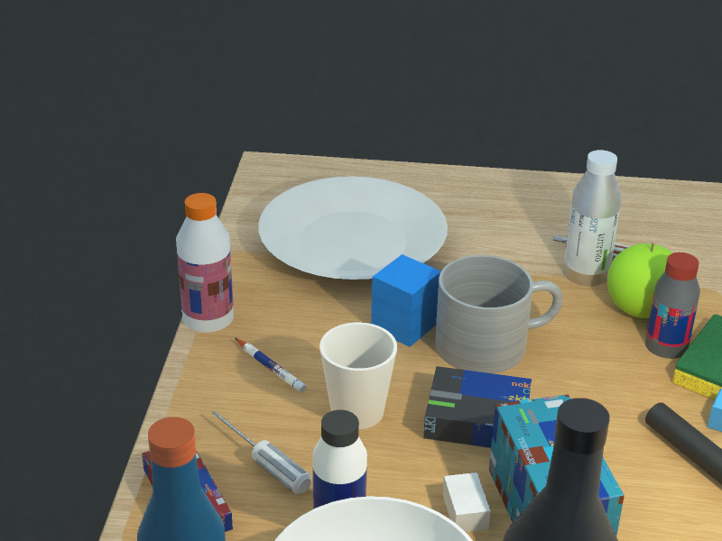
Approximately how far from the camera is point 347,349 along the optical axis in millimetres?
1172

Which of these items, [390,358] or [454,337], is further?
[454,337]

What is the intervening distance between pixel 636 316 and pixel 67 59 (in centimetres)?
222.9

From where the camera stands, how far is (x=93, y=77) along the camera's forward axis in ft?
10.190

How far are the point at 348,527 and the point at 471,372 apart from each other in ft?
0.781

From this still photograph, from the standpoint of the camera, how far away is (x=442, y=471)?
111.8 cm

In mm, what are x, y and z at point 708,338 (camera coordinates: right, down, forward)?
(341, 67, 1240)

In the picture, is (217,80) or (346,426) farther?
(217,80)

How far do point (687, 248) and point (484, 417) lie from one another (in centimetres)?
41.0

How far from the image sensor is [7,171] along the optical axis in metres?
2.728

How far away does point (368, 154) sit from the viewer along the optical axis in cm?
281.1

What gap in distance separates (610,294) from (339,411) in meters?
0.409

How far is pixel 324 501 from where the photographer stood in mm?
1024

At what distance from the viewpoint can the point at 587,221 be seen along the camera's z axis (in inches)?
51.49

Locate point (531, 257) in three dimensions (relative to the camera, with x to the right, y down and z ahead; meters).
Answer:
(0.188, -0.014, 1.397)

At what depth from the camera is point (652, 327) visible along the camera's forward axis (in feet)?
4.096

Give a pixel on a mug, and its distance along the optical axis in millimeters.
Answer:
(487, 327), 1197 millimeters

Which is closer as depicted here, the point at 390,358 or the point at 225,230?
the point at 390,358
